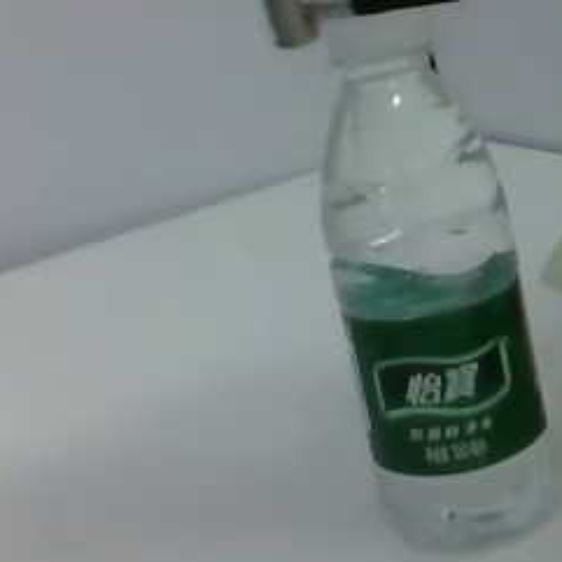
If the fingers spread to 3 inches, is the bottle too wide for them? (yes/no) no
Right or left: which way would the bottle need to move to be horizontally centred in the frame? left
